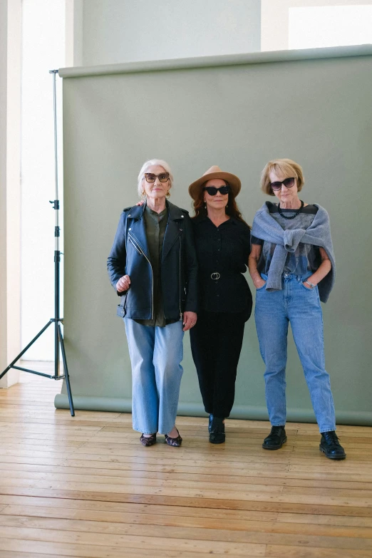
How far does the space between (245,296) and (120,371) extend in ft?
4.00

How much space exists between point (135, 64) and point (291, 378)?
7.51 feet

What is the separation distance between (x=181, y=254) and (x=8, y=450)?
4.68 feet

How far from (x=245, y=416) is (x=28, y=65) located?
12.3 ft

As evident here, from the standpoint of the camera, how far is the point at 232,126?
3.91 meters

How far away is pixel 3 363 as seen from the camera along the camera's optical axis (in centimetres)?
483

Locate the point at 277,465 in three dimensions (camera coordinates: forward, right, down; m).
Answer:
(3.06, 0.46, 0.94)

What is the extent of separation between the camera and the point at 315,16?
4.86 metres

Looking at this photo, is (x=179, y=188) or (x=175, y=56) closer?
(x=179, y=188)

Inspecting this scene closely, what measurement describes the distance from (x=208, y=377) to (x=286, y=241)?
2.96 ft

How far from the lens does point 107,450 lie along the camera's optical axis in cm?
331

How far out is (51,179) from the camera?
5547 millimetres

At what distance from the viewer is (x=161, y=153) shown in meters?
4.03

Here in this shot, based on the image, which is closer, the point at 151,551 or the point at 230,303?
the point at 151,551

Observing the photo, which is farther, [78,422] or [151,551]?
[78,422]

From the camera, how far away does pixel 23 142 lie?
18.4 feet

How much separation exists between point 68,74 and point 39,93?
63.0 inches

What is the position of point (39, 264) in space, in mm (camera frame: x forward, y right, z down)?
(5648, -1365, -133)

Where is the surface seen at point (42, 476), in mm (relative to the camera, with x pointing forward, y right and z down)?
(2920, -692, 951)

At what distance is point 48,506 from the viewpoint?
256 centimetres

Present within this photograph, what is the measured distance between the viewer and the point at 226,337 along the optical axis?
11.0ft

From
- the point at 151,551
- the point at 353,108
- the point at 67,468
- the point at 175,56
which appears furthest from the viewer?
the point at 175,56

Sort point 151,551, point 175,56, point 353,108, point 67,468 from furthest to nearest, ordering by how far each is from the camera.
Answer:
point 175,56
point 353,108
point 67,468
point 151,551
